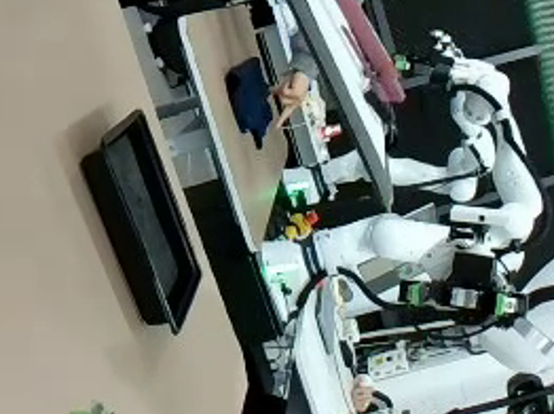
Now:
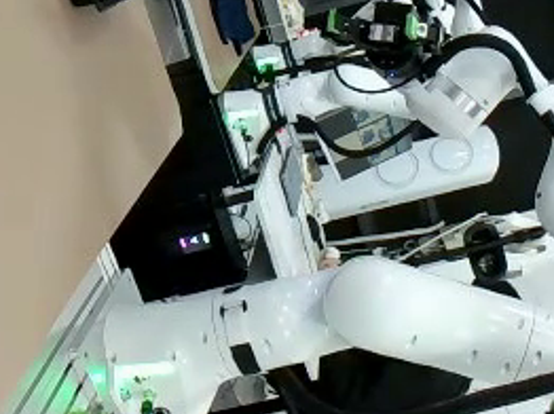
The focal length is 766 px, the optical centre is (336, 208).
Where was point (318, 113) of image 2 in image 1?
[358, 263]
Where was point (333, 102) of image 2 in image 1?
[373, 252]
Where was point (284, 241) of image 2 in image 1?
[322, 386]
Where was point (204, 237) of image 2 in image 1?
hidden
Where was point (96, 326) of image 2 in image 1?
out of view
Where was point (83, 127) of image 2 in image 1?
out of view
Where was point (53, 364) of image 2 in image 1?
out of view
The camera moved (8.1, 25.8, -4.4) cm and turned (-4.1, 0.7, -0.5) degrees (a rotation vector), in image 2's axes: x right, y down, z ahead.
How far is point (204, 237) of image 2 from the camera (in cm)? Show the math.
Same point in image 1: hidden, so can't triangulate
Estimated depth ~ 263.4 cm
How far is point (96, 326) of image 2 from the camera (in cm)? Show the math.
Same point in image 1: out of view, so can't triangulate
Estimated depth ~ 89.9 cm
